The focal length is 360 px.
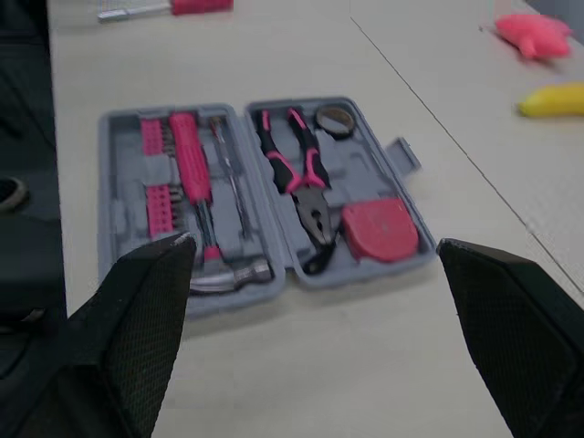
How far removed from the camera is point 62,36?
0.40 m

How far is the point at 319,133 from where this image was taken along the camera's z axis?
0.34 meters

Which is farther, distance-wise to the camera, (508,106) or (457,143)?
(508,106)

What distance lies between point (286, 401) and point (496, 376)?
17.6 centimetres

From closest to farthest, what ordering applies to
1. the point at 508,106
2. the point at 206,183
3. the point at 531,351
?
the point at 531,351 < the point at 206,183 < the point at 508,106

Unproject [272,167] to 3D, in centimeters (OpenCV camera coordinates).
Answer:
(-1.7, -4.6, 30.6)

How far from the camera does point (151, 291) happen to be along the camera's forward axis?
70 millimetres

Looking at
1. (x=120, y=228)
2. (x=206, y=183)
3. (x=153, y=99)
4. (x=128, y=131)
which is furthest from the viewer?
(x=153, y=99)

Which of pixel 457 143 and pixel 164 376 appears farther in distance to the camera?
pixel 457 143

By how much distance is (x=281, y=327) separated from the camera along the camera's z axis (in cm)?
25.1

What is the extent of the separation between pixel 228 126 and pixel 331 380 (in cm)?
22.7

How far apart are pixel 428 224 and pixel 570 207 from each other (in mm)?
169

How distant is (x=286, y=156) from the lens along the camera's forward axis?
328 mm

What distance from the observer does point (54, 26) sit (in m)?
0.41

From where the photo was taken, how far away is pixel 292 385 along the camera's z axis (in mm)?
231

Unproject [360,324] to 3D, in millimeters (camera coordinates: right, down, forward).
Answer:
(50, 75, 261)

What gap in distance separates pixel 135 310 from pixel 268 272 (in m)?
0.18

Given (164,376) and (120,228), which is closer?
(164,376)

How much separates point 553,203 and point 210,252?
0.35 metres

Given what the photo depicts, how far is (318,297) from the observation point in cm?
26.7

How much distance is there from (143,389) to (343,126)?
0.33m

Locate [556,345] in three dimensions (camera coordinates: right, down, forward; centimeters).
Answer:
(4.4, 2.1, 5.9)

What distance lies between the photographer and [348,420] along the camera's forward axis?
224 mm
